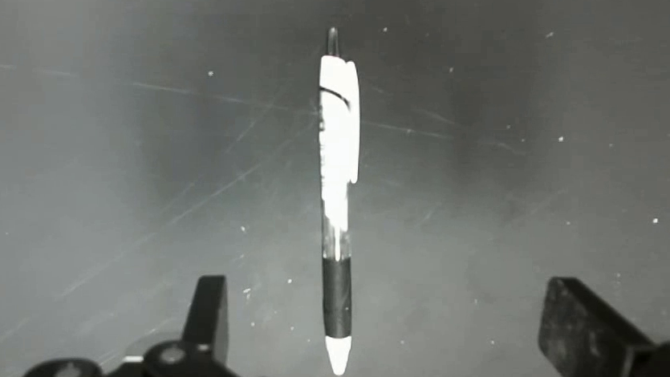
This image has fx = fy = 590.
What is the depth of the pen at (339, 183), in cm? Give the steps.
Actual size ≈ 13.1 cm
Edges: (339, 55), (339, 374)
Apparent size = 374 − 55 = 319 px
Distance from the camera = focal length × actual size / apparent size = 590 × 13.1 / 319 = 24.2 cm
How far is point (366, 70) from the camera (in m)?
0.218
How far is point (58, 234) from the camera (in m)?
0.234
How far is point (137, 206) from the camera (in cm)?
23.1
